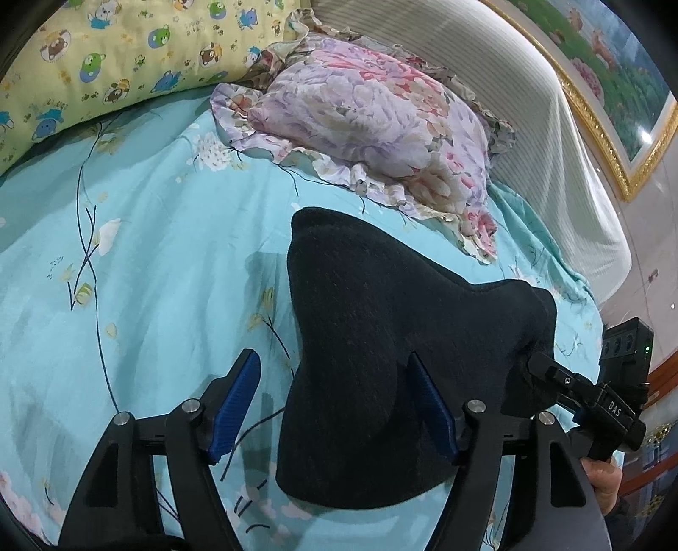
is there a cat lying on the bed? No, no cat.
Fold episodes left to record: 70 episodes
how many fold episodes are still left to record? 70 episodes
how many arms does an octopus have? Eight
Is the point near (382, 339) more than 20 cm from where the picture was taken? No
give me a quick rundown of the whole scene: A piece of black fabric lies on a bed with a light blue floral sheet, with black gripper jaws with blue pads in the foreground. A ruffled floral pillow and a yellow cartoon-print fabric item are toward the top. A hand holding a black device is at the right, and a gold-framed picture hangs on the wall.
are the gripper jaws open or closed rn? The gripper jaws are open.
What's the camera's distance to the turquoise floral bedsheet near (148, 254)? Roughly is fine. About 14 cm
